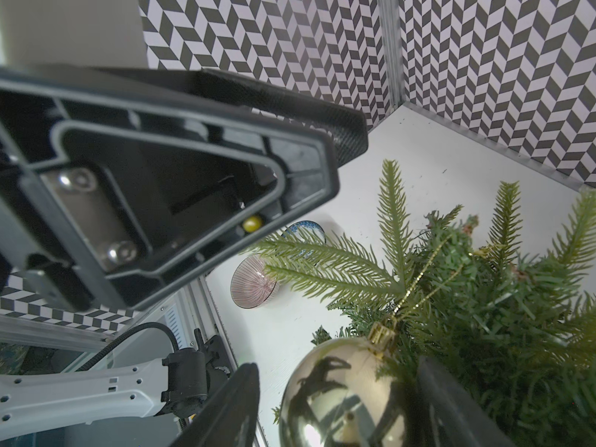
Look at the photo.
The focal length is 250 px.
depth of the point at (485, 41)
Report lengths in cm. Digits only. 42.3
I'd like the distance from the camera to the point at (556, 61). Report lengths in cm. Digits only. 35.3
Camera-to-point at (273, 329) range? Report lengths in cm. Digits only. 52.1
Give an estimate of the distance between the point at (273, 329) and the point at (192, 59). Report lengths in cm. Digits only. 50.0
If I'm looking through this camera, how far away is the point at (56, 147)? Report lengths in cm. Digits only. 6.8
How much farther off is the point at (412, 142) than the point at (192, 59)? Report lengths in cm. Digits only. 16.0
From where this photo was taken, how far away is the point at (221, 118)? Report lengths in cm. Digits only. 6.1
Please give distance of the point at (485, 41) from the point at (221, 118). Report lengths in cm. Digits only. 57.2
